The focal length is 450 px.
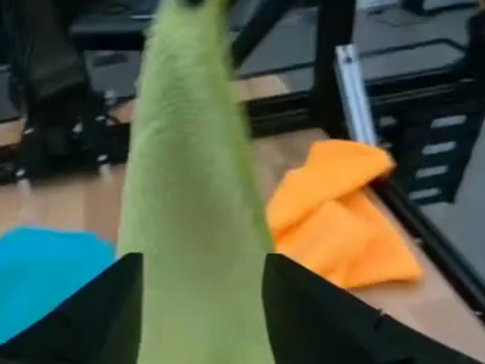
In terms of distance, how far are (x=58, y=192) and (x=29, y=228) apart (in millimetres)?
69

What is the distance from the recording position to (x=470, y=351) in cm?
37.5

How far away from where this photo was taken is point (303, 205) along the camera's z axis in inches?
18.15

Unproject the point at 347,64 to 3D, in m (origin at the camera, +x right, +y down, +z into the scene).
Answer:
(0.128, -0.147, 0.607)

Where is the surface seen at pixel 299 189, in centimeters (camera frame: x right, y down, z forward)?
(5.6, 0.8, 48.5)

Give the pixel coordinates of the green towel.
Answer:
(196, 220)

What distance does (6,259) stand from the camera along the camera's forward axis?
44.3cm

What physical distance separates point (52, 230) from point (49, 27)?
8.81 inches

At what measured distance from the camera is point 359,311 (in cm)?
7.6

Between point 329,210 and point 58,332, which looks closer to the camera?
point 58,332

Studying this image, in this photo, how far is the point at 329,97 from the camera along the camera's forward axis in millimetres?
626

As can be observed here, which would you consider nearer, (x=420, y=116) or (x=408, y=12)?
(x=420, y=116)

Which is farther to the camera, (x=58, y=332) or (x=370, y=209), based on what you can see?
(x=370, y=209)

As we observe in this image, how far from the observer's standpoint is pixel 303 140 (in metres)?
0.612

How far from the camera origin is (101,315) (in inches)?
2.67

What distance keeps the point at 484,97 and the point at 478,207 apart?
92.4cm

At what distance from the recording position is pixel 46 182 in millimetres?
553

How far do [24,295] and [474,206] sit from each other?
1.407m
